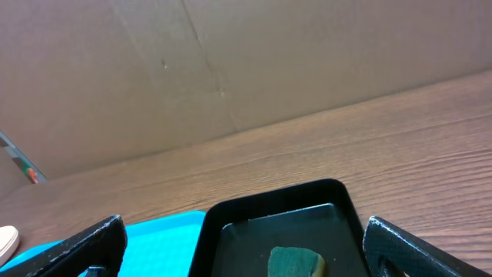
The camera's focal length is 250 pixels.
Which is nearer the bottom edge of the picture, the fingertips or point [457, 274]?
Point [457, 274]
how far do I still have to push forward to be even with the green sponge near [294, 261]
About 10 centimeters
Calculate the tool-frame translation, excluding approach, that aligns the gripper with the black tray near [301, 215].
8 centimeters right; 16 centimeters down
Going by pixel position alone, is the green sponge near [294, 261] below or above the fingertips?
Below
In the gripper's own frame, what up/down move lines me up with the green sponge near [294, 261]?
14 centimeters down
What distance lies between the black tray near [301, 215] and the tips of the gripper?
About 26 centimeters
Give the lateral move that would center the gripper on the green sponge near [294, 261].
5 centimeters right
